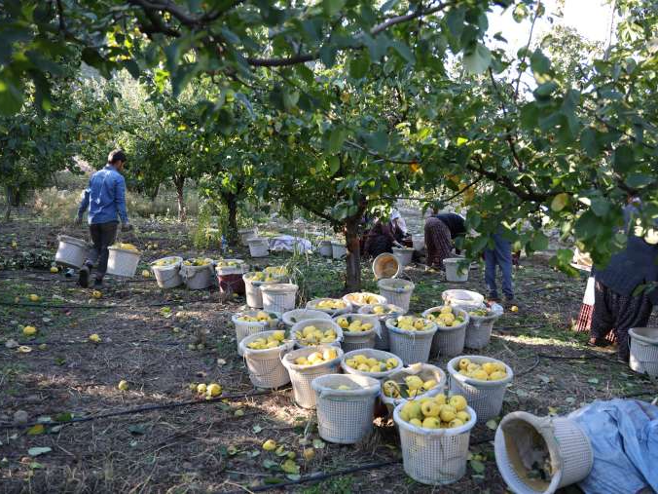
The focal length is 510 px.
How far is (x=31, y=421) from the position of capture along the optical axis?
3.39 m

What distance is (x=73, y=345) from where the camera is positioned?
4737mm

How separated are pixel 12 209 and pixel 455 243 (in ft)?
51.3

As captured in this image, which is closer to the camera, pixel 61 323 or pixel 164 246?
pixel 61 323

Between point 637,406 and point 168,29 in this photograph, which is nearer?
point 168,29

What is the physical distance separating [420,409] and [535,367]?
2.01 meters

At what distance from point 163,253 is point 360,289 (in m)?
4.66

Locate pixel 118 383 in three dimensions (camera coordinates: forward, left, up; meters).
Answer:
(4.05, 1.67, -1.08)

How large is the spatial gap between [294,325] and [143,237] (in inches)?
306

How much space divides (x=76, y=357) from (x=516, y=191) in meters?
3.97

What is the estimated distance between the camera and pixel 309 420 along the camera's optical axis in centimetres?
347

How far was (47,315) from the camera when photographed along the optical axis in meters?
5.52

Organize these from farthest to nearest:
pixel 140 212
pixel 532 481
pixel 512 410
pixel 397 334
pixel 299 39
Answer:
pixel 140 212 → pixel 397 334 → pixel 512 410 → pixel 532 481 → pixel 299 39

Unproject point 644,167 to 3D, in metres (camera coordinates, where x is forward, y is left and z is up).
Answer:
(1.91, -1.18, 0.30)

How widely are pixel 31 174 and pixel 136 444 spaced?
10.9 meters

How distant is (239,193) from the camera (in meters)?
8.42

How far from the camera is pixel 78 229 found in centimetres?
1158

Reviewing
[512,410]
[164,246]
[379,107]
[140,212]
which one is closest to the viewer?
[512,410]

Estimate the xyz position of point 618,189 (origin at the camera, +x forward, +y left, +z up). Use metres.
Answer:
(1.60, -0.91, 0.18)

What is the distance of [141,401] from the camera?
3753 millimetres

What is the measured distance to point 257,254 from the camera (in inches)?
365

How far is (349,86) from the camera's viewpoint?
199 inches
